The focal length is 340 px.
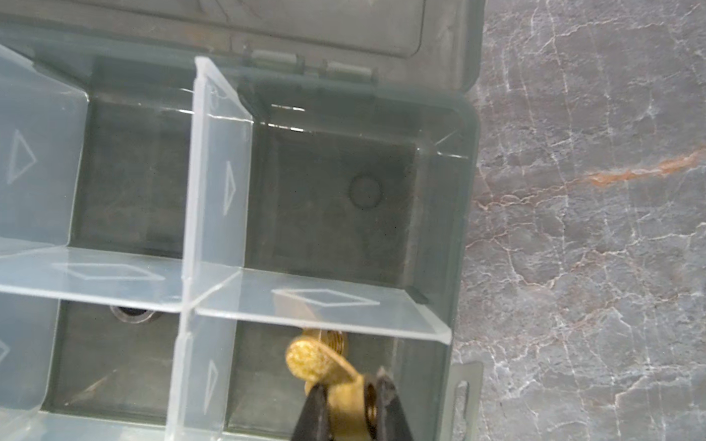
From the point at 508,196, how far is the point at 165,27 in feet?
0.541

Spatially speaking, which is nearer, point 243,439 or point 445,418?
point 445,418

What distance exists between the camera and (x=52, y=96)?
120 millimetres

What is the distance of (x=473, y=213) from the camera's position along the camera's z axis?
154 millimetres

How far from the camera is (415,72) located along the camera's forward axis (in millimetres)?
151

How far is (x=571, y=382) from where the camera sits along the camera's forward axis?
0.158 meters

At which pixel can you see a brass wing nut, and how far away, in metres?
(346, 392), 0.089 metres

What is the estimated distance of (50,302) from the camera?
0.432 feet

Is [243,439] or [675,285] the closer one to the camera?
[243,439]

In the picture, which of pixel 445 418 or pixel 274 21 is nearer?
pixel 445 418

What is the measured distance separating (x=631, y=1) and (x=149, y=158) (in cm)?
22.6

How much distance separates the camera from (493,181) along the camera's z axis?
155mm

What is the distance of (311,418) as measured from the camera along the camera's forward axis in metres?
0.080

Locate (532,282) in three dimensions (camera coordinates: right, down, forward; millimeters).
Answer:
(81, 26, 157)

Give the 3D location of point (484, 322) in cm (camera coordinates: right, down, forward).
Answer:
(5.8, 4.2, 15.5)

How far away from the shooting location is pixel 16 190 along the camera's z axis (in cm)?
11.2

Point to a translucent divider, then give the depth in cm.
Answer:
[210,213], 9.7 cm

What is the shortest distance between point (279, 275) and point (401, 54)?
4.08 inches

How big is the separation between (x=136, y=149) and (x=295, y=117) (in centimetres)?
6.8
